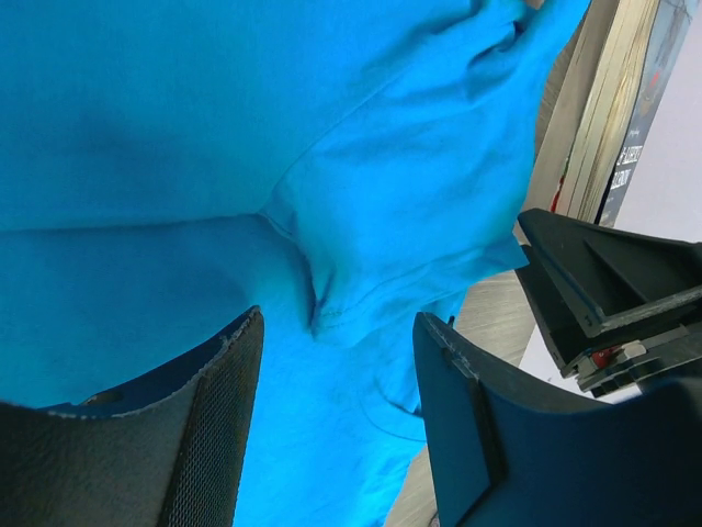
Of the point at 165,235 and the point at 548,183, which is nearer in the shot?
the point at 165,235

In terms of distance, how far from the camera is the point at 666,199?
0.444 meters

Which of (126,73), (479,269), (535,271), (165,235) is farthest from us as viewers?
(535,271)

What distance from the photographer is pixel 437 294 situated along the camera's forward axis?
23.1cm

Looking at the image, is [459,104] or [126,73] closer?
[126,73]

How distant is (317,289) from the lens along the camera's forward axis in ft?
0.573

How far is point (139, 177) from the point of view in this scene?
111mm

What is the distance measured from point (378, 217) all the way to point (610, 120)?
0.617 feet

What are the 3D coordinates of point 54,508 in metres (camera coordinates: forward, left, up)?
(0.047, 0.033, -0.027)

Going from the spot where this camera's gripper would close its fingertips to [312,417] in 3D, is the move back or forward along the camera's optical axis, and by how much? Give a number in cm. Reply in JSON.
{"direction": "forward", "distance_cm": 6.0}

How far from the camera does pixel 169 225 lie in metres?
0.123

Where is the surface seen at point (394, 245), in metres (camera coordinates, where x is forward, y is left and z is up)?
(0.196, -0.019, 0.009)

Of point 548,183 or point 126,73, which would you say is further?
point 548,183

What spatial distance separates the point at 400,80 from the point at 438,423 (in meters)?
0.126

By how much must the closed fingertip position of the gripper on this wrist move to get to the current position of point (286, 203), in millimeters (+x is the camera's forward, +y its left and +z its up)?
(1, 19, 40)

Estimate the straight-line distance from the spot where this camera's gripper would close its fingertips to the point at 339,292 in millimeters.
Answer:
29

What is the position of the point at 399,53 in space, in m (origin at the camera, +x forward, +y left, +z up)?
(0.163, -0.018, 0.081)

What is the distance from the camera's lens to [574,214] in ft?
0.970

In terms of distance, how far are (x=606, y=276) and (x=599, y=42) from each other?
0.518 ft

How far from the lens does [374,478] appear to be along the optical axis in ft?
0.929

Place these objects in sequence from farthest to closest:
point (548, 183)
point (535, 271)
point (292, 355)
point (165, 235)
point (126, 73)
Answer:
1. point (548, 183)
2. point (535, 271)
3. point (292, 355)
4. point (165, 235)
5. point (126, 73)

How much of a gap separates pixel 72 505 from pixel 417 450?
0.280 metres

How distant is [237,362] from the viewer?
0.112m

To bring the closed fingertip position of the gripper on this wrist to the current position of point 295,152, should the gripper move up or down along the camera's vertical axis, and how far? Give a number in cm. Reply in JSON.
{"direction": "up", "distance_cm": 5.6}

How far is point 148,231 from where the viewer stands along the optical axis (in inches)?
4.68

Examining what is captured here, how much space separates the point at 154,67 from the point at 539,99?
20.8 cm

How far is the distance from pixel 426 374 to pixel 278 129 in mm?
89
